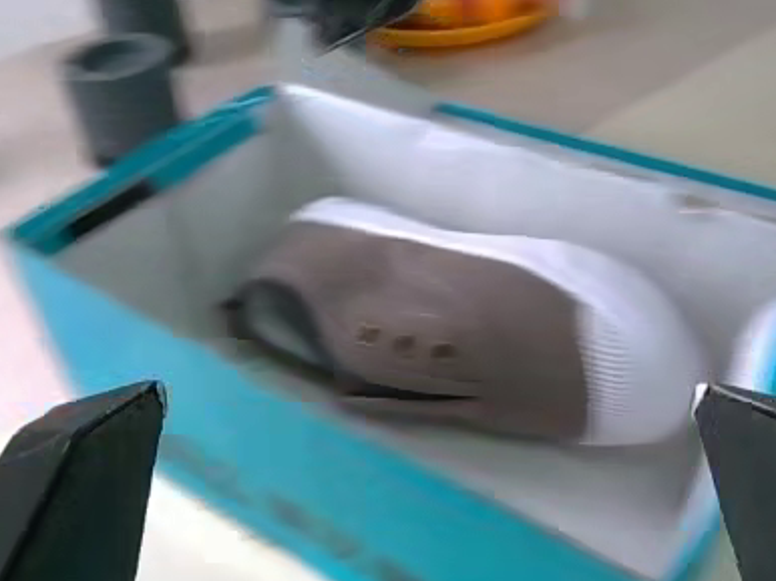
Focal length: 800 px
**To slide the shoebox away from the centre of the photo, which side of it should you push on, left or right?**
left

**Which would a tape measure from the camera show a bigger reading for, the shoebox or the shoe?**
the shoe

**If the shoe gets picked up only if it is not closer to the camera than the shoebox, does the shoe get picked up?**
yes

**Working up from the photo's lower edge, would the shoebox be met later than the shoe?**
no

